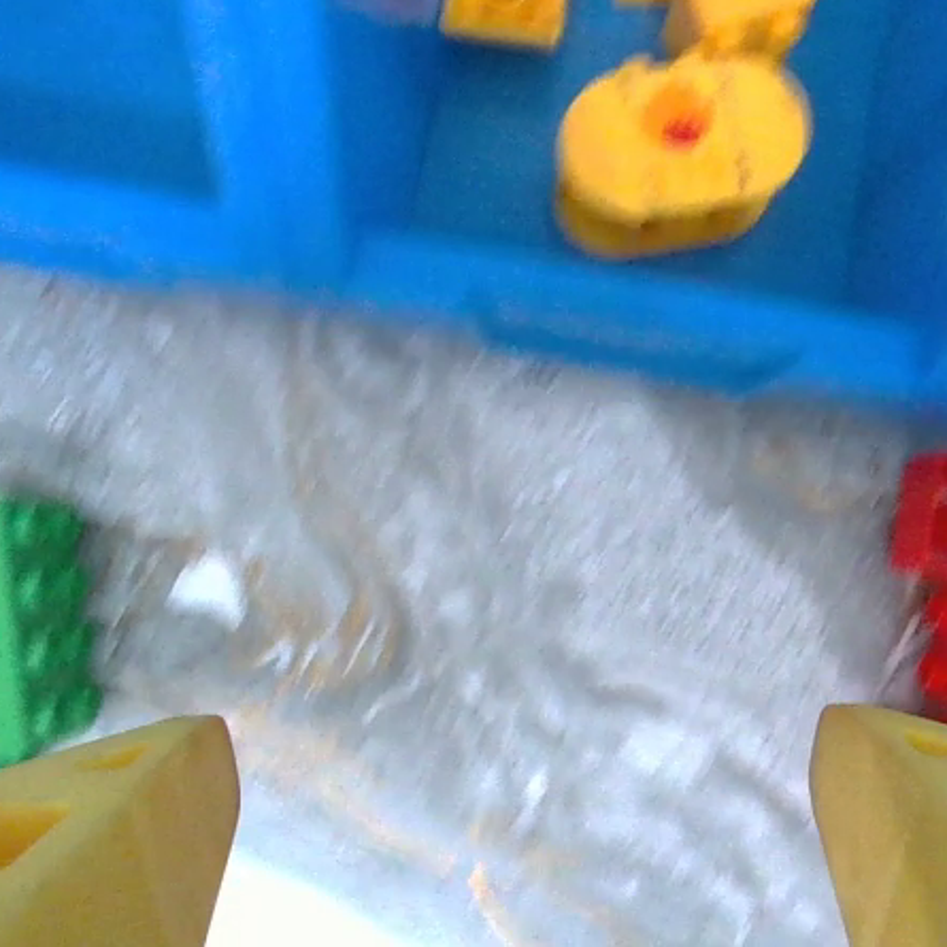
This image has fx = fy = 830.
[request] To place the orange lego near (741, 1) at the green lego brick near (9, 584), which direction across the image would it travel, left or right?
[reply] left
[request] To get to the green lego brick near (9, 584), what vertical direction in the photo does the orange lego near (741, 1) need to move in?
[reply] down
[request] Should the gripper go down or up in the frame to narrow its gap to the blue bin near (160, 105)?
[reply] up
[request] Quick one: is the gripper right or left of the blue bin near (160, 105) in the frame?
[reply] right
